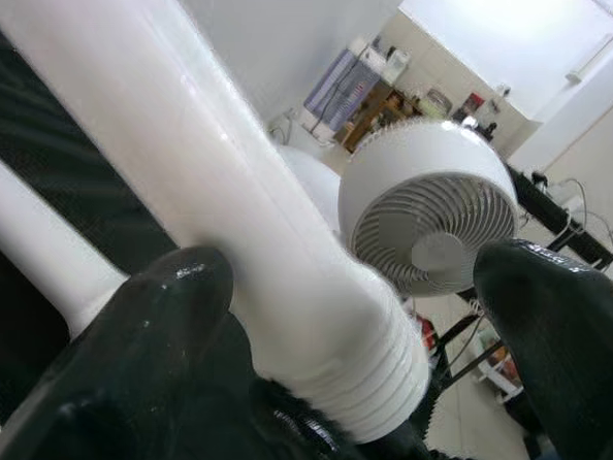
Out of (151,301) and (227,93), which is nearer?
(151,301)

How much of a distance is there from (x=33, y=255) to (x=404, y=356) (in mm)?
254

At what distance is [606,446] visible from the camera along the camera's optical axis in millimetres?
61

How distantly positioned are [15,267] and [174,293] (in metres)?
0.256

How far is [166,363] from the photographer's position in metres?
0.064

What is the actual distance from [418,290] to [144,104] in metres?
0.659

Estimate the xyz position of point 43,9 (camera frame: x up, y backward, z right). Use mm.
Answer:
(42, -80, -50)

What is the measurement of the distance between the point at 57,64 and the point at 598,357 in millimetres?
112

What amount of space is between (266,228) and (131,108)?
1.47 inches

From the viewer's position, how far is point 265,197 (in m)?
0.093

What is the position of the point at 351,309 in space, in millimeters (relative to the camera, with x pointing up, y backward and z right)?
(-20, -102, 11)

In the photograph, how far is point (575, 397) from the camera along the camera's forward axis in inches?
2.62

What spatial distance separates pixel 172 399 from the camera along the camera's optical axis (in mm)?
65

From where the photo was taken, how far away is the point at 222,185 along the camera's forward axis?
9.0 cm

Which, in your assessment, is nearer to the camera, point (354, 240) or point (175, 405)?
point (175, 405)

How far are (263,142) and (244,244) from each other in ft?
0.077

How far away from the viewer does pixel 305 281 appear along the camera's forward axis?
0.319 ft

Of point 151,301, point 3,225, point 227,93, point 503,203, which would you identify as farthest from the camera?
point 503,203

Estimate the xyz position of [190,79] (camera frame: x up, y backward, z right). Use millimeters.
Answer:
(31, -87, -24)

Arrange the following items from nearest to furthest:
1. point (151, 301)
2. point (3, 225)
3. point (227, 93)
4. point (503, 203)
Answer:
point (151, 301) → point (227, 93) → point (3, 225) → point (503, 203)

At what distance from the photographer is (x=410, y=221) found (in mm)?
599

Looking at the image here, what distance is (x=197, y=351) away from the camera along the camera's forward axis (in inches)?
2.98

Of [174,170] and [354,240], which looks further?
[354,240]
